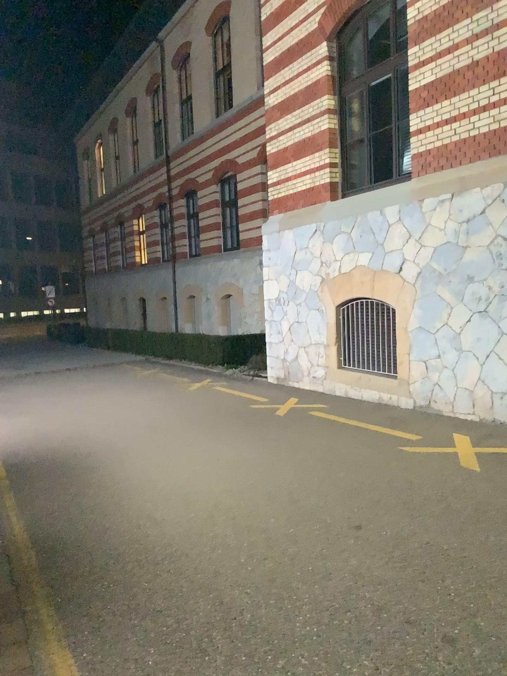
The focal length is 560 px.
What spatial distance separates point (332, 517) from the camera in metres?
4.01

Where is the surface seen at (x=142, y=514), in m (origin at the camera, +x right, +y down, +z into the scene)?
(-0.84, 1.41, 4.29)

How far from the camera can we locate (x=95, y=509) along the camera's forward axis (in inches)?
174

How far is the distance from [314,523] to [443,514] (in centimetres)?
89

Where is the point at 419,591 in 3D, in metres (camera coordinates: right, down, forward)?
(0.88, 1.37, 2.95)

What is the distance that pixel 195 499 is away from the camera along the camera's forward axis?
15.0ft

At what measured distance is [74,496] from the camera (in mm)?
4723

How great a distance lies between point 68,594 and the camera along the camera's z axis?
3219 mm

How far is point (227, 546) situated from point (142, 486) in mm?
1493

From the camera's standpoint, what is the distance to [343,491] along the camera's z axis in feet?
14.7

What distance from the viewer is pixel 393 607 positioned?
9.27 ft

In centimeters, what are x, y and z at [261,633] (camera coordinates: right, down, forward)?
(4, 146, 270)

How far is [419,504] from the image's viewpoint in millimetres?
4098

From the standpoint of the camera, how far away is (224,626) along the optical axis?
2.79 metres
